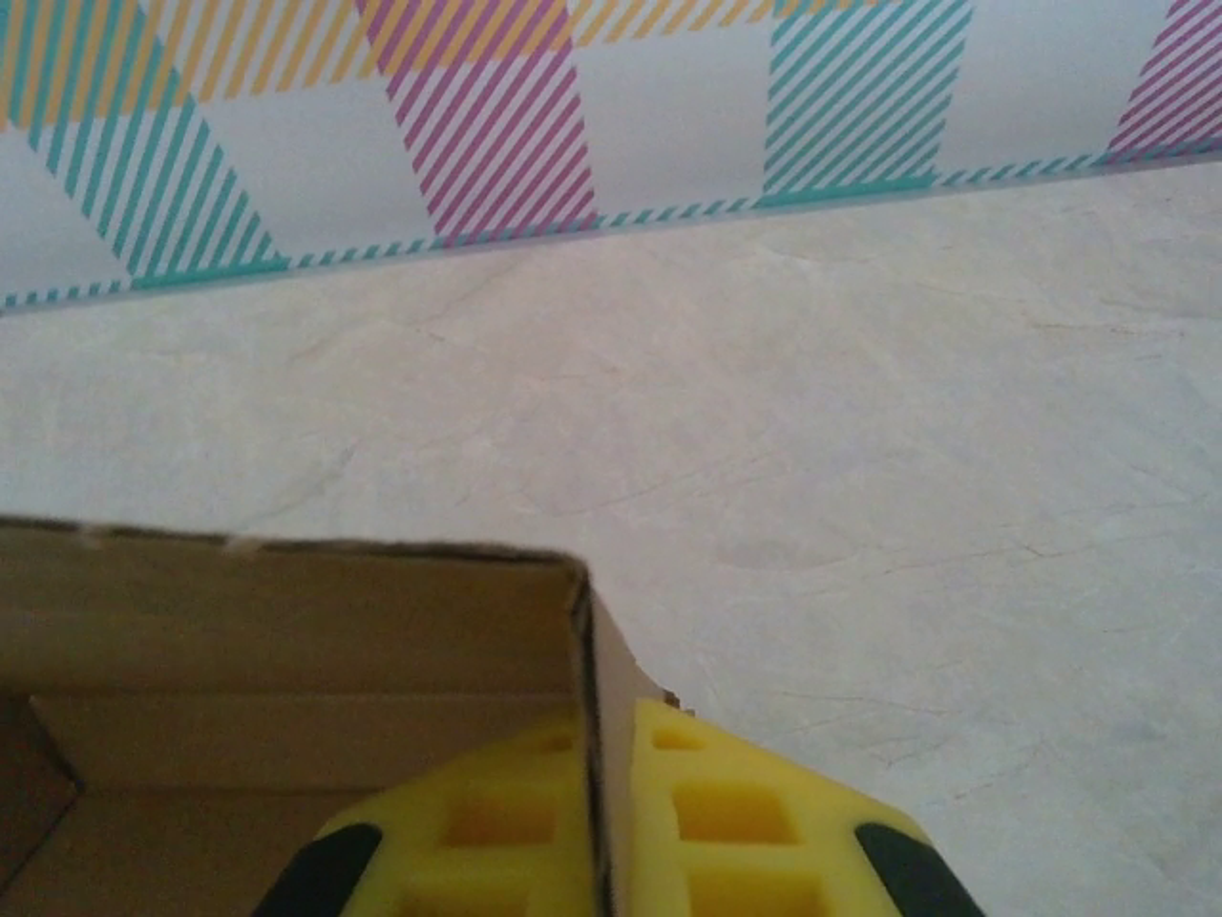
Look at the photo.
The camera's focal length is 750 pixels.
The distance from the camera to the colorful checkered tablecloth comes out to 35.5 cm.
